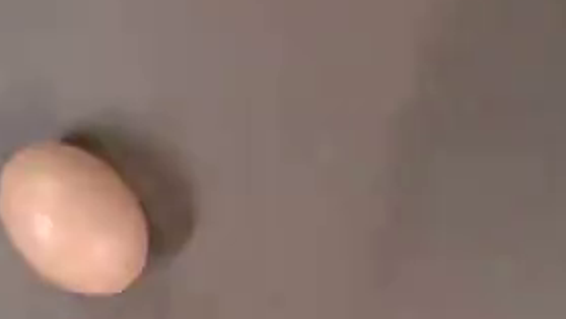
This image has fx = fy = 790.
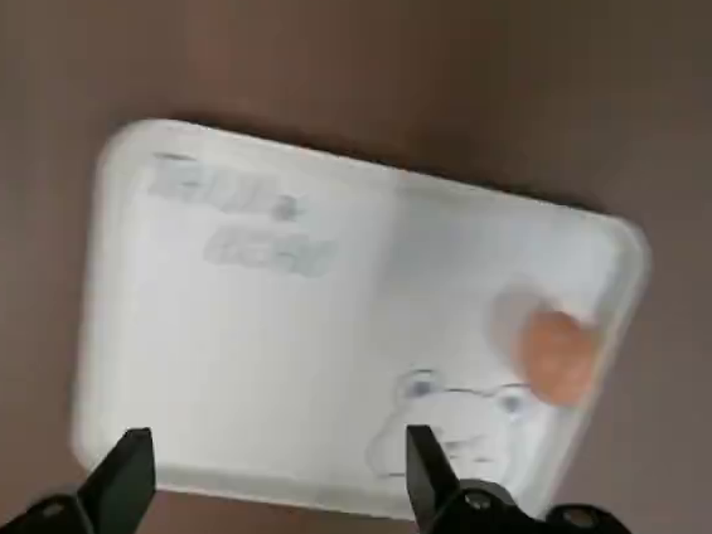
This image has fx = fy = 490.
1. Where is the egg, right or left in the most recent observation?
Right.
